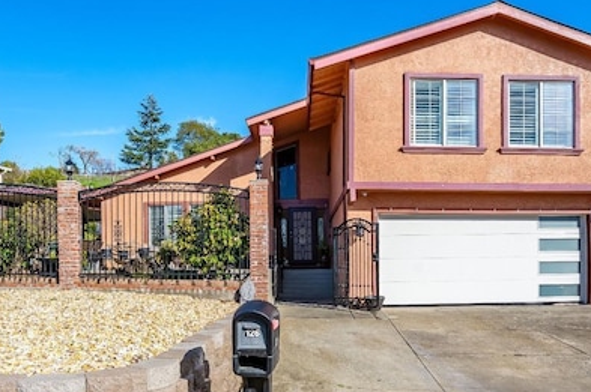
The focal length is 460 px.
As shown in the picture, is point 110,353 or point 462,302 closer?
point 110,353

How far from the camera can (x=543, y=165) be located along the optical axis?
10685 mm

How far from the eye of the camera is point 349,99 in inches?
416

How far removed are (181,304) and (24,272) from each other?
184 inches

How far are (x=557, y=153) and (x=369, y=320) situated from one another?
607cm

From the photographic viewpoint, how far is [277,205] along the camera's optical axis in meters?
15.6

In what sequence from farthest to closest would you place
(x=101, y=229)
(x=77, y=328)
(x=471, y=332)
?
(x=101, y=229), (x=471, y=332), (x=77, y=328)

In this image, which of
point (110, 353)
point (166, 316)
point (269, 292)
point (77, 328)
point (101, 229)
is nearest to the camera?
point (110, 353)

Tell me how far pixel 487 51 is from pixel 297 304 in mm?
7427

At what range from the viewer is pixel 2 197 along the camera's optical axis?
11071 millimetres

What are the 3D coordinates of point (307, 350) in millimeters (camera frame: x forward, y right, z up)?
(6599, 176, -2299)

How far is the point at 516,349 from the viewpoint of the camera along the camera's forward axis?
6982 mm

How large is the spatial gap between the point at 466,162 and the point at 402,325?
4.30 meters

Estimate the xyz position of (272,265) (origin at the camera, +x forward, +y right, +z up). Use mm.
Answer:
(11724, -586, -1811)

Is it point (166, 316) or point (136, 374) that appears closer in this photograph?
point (136, 374)

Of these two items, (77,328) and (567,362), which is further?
(567,362)

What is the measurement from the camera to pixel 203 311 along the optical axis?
248 inches

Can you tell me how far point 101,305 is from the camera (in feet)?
20.2

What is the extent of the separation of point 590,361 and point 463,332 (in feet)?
6.64

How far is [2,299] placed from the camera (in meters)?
6.47

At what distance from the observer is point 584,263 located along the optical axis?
10.9m

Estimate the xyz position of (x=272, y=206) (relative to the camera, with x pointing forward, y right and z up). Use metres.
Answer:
(15.28, -0.76, -0.39)

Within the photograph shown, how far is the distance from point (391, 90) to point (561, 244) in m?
5.52
